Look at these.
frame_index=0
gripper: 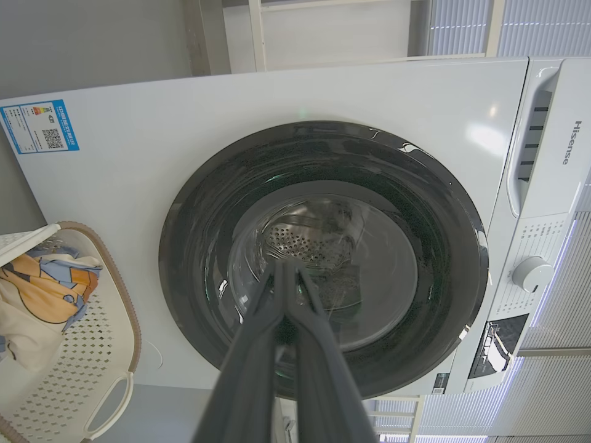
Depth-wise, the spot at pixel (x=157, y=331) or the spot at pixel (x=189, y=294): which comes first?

The spot at pixel (x=189, y=294).

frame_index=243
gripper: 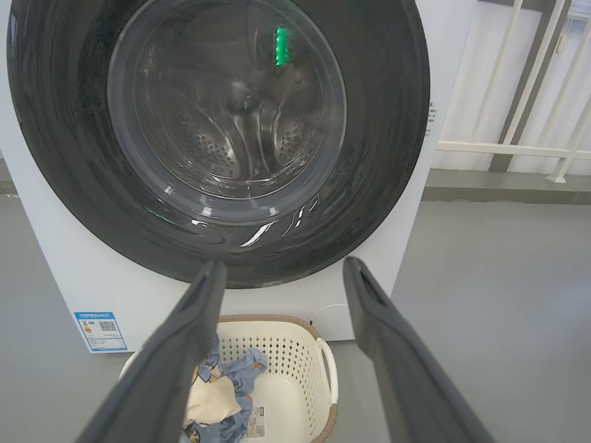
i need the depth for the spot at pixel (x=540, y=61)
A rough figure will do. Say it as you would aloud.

One hundred eleven centimetres.

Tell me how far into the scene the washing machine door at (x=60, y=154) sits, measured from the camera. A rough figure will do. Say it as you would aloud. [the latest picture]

Thirty-five centimetres.

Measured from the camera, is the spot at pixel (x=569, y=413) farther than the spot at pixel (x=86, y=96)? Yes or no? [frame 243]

Yes.

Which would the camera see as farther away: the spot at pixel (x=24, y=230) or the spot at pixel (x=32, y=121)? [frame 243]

The spot at pixel (x=24, y=230).

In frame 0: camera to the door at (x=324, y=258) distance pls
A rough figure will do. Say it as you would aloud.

Fifty centimetres.

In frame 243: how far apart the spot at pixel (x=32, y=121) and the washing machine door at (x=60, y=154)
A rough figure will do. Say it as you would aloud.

Four centimetres.

